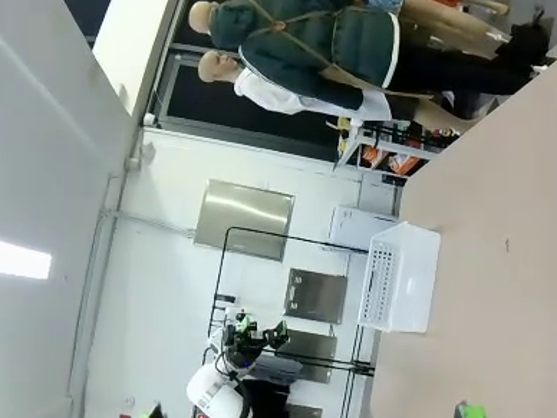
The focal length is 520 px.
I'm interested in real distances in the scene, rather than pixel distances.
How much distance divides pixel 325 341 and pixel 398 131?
190.5 centimetres

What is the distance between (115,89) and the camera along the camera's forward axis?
375.9cm

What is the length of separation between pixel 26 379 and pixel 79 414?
3.384ft

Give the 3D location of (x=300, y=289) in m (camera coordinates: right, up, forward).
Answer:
(0.182, -0.659, 4.240)

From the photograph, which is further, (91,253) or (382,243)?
(91,253)

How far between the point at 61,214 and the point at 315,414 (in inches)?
100.88

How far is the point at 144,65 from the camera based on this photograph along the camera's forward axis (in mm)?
4017

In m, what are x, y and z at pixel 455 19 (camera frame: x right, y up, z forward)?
(0.842, 0.938, 2.322)

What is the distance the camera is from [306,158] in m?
4.499

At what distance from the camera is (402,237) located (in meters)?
0.928

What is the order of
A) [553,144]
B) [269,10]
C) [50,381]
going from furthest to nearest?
[50,381], [269,10], [553,144]

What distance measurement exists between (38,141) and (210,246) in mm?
1883

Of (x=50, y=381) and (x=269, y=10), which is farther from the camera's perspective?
(x=50, y=381)

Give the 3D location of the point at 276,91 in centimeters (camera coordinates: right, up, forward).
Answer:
(-1.3, 54.8, 238.6)

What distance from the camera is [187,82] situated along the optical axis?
4576mm

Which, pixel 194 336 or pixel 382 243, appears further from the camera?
pixel 194 336

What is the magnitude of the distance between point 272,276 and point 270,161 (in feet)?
3.238

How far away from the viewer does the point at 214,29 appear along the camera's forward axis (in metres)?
2.035

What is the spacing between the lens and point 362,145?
11.635 ft

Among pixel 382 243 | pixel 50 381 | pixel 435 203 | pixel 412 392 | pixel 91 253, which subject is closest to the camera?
pixel 412 392

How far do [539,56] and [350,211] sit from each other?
2.247 meters

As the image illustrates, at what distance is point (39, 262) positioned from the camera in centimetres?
296.1

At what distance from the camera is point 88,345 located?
3.926 meters
